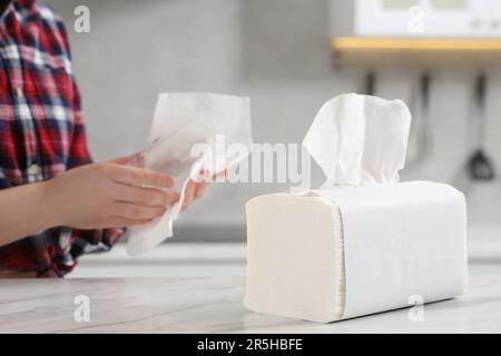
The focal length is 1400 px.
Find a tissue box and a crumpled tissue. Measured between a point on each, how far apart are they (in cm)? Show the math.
Tissue box: at (355, 250), depth: about 143.7 cm
Crumpled tissue: at (190, 149), depth: about 174.4 cm
Offset across the image: about 21.3 cm
Depth offset = 174.4 - 143.7 = 30.7 cm
Straight-line distance = sqrt(offset across the image^2 + depth offset^2) = sqrt(21.3^2 + 30.7^2) = 37.4 cm
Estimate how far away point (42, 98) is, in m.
2.15
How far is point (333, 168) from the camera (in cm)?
153.7
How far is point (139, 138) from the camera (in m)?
3.44
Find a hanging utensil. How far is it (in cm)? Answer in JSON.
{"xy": [479, 154], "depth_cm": 342.6}
